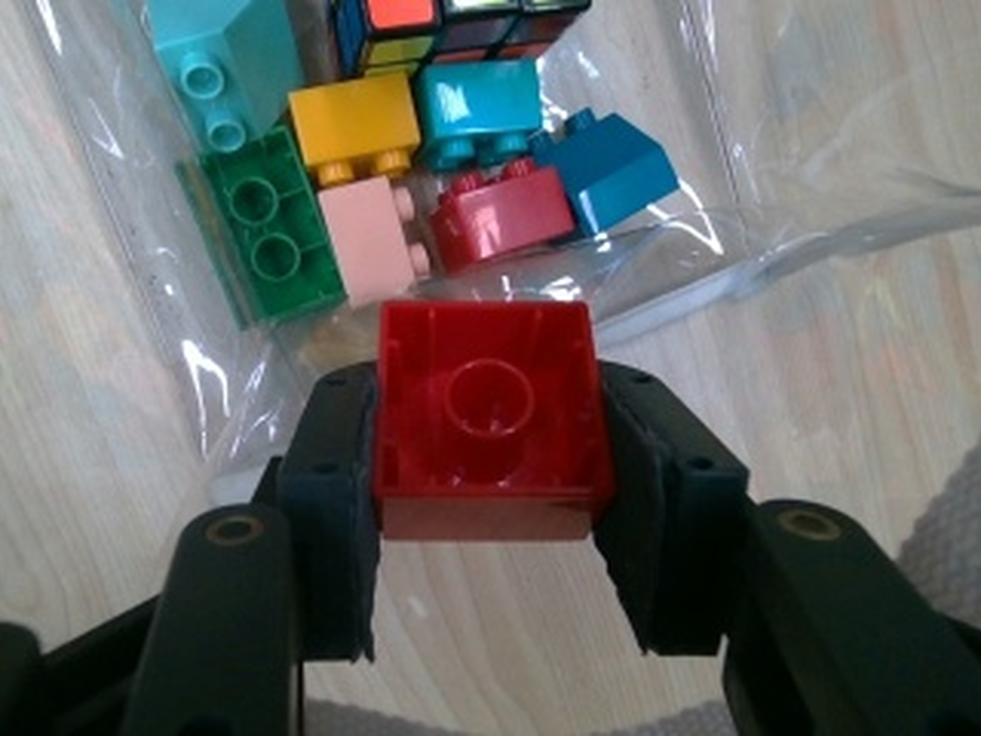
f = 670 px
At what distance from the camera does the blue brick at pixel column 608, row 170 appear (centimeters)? That's 18.8 centimeters.
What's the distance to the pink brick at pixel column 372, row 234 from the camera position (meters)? The pink brick at pixel column 372, row 234 sits about 0.177 meters away.
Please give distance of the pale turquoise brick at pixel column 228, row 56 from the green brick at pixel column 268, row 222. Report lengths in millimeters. The distance is about 43 millimeters.
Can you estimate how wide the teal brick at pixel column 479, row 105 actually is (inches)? 1.3 inches wide.
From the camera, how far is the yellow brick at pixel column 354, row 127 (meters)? Estimated at 0.173 meters.
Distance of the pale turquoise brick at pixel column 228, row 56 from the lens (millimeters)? That's 150 millimeters.
